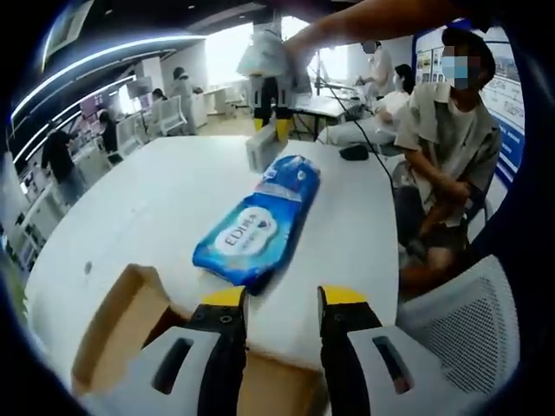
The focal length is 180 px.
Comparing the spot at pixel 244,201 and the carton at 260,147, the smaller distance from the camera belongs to the carton at 260,147.
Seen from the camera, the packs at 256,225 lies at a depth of 28 cm.
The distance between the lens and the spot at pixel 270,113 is 33 cm.
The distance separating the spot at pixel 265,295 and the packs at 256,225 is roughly 11 cm.
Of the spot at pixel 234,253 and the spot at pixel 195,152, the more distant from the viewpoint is the spot at pixel 195,152.
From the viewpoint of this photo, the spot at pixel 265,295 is 23 cm away.
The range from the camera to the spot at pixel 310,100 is 71 cm.
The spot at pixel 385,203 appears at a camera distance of 36 cm.
